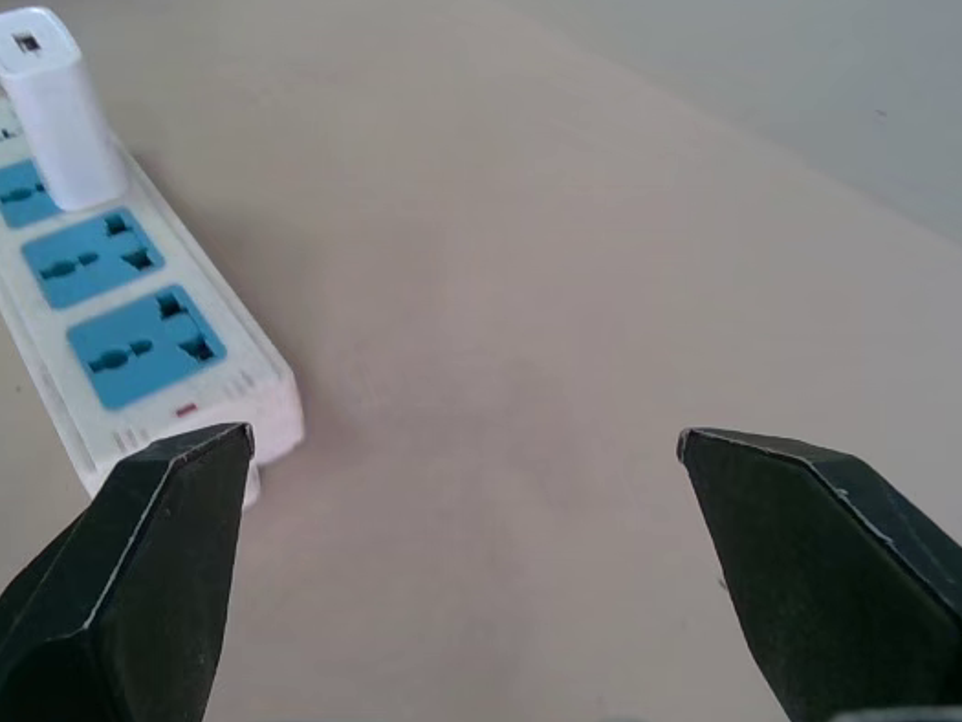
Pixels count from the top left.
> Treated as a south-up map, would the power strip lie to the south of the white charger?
no
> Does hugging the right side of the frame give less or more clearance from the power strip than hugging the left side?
more
